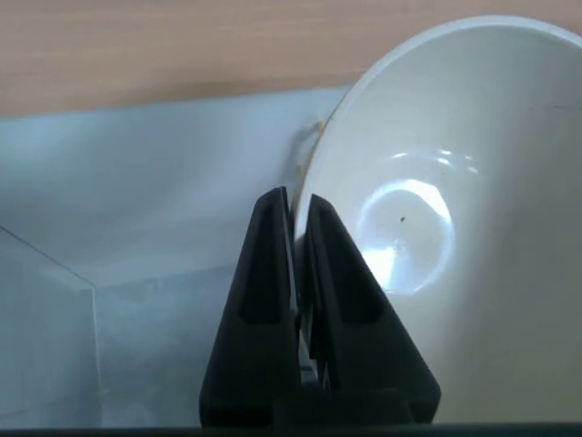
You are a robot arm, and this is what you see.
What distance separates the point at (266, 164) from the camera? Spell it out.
forty-three centimetres
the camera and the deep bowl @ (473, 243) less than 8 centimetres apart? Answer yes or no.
no
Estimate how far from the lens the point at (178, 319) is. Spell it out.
eighty-four centimetres
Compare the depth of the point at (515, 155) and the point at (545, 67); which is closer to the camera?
the point at (545, 67)
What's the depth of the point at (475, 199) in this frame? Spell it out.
eighteen centimetres
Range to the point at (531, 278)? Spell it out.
eighteen centimetres
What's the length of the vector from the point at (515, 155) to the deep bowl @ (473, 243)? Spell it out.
four centimetres
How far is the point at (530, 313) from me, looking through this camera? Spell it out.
seventeen centimetres
